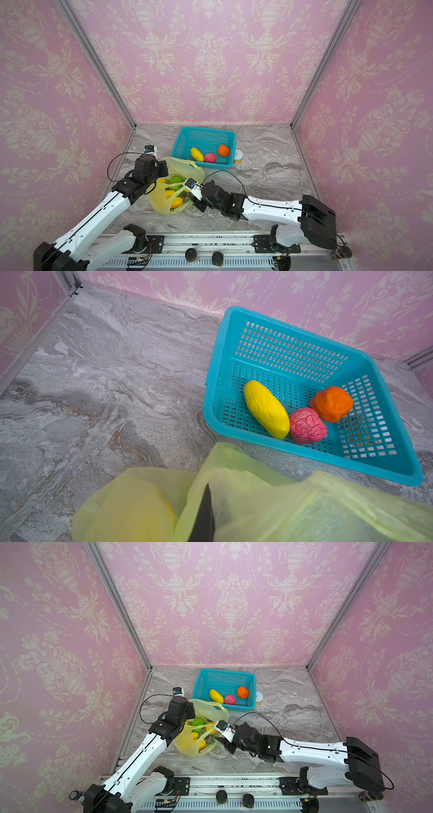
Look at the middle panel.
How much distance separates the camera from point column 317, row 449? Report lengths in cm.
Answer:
Approx. 33.2 cm.
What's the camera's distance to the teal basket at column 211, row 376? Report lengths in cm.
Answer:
Approx. 22.6 cm.
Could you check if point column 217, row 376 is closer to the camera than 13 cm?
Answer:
Nope.
